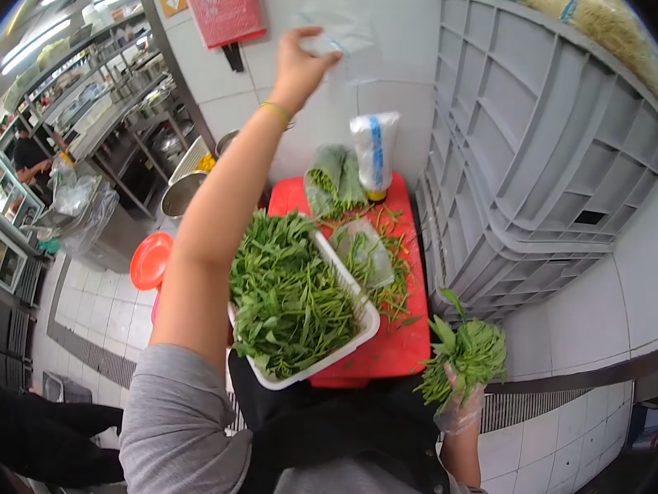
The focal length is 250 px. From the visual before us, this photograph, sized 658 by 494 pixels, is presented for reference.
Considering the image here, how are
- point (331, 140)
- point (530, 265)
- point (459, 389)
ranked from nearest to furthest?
point (459, 389) < point (530, 265) < point (331, 140)

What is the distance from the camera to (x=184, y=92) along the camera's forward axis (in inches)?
24.75

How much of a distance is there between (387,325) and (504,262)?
35.4cm

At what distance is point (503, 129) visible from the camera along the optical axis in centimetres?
26.5

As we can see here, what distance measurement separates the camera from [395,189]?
841 mm

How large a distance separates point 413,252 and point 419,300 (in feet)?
0.473

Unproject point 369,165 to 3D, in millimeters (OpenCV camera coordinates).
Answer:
(106, -216, 645)

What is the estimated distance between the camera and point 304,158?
0.941 metres

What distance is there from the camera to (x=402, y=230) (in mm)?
754

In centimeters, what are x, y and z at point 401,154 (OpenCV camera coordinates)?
(26.7, -34.0, 86.6)

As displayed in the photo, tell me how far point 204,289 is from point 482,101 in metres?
0.480

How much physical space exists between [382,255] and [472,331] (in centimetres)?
40.5

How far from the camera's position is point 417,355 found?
583 millimetres

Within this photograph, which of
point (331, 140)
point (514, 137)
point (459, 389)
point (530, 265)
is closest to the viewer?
point (514, 137)

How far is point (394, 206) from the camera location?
2.643 ft

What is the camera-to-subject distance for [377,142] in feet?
1.904

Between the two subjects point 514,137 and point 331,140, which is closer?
point 514,137

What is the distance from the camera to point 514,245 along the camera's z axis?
305mm

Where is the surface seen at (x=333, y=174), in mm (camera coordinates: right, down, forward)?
(13, -217, 736)

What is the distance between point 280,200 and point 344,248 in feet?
0.988

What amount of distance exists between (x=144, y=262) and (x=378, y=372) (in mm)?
680

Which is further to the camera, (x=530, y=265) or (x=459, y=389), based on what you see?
(x=530, y=265)
